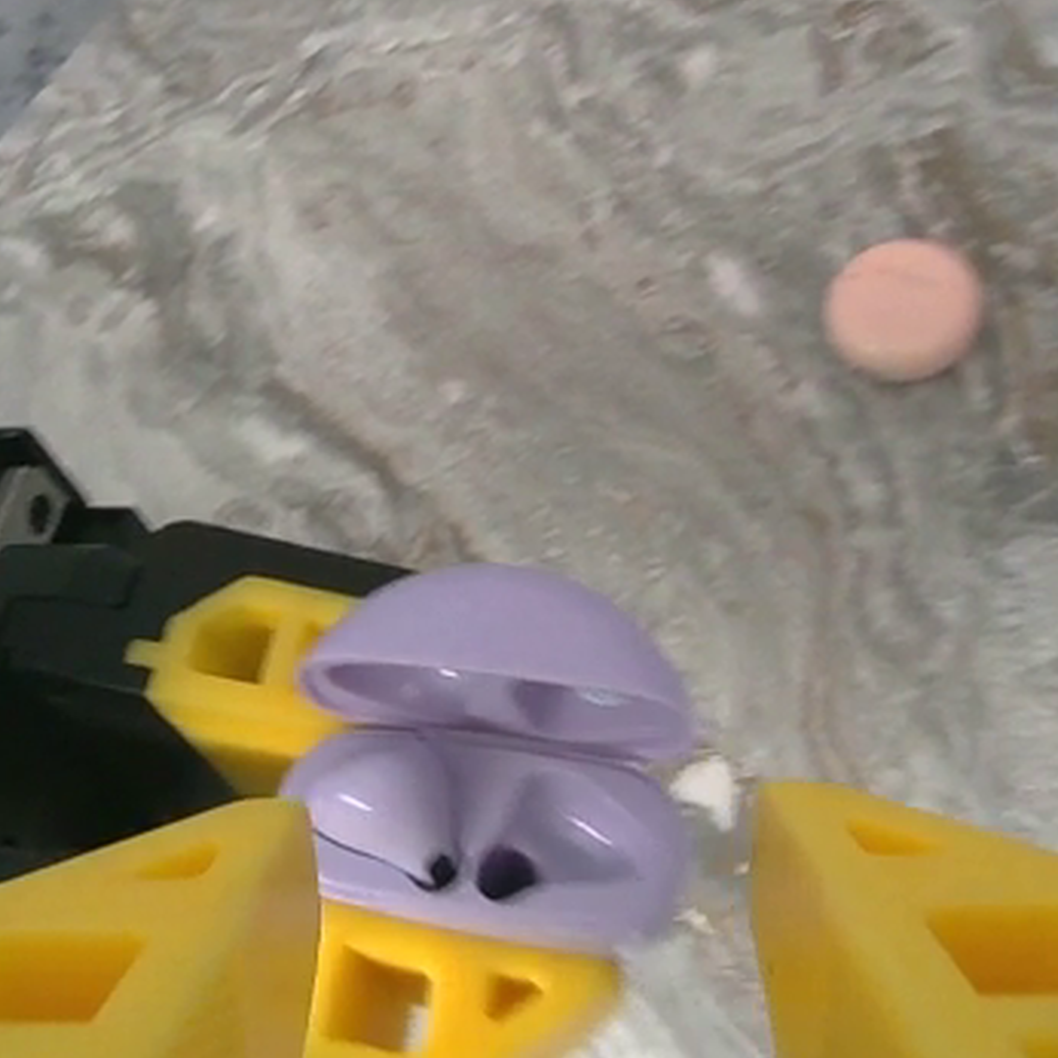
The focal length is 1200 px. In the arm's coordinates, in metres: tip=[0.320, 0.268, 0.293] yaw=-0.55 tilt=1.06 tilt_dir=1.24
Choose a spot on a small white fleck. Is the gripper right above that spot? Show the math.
Small white fleck: pixel (704, 793)
Where the gripper would land: (691, 931)
Offset right in the image ≈ -0.047 m
Offset up in the image ≈ 0.069 m
Image right, in the arm's axes = (cos(yaw), sin(yaw)) = (cos(-0.55), sin(-0.55)) = (0.853, -0.523)
Image up, in the arm's axes = (-sin(yaw), cos(yaw)) = (0.523, 0.853)
Move = offset right × image right + offset up × image up = -0.047 × (0.853, -0.523) + 0.069 × (0.523, 0.853) = (-0.004, 0.083) m
Goal = tip + move = (0.320, 0.268) + (-0.004, 0.083) = (0.316, 0.351) m
Length of the move = √((-0.004)² + 0.083²) = 0.083 m
Lined up (within 0.02 m)? 0.083 ≥ 0.02, so no
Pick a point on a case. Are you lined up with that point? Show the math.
Case: pixel (490, 787)
Where the gripper would land: (691, 931)
Offset right in the image ≈ -0.019 m
Offset up in the image ≈ 0.014 m
Image right, in the arm's axes = (cos(yaw), sin(yaw)) = (cos(-0.55), sin(-0.55)) = (0.853, -0.523)
Image up, in the arm's axes = (-sin(yaw), cos(yaw)) = (0.523, 0.853)
Move = offset right × image right + offset up × image up = -0.019 × (0.853, -0.523) + 0.014 × (0.523, 0.853) = (-0.009, 0.022) m
Goal = tip + move = (0.320, 0.268) + (-0.009, 0.022) = (0.311, 0.290) m
Length of the move = √((-0.009)² + 0.022²) = 0.024 m
Lined up (within 0.02 m)? 0.024 ≥ 0.02, so no
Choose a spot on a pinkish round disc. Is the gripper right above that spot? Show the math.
Pinkish round disc: pixel (903, 307)
Where the gripper would land: (691, 931)
Offset right in the image ≈ 0.038 m
Offset up in the image ≈ 0.208 m
Image right, in the arm's axes = (cos(yaw), sin(yaw)) = (cos(-0.55), sin(-0.55)) = (0.853, -0.523)
Image up, in the arm's axes = (-sin(yaw), cos(yaw)) = (0.523, 0.853)
Move = offset right × image right + offset up × image up = 0.038 × (0.853, -0.523) + 0.208 × (0.523, 0.853) = (0.141, 0.158) m
Goal = tip + move = (0.320, 0.268) + (0.141, 0.158) = (0.461, 0.426) m
Length of the move = √(0.141² + 0.158²) = 0.212 m
Lined up (within 0.02 m)? 0.212 ≥ 0.02, so no
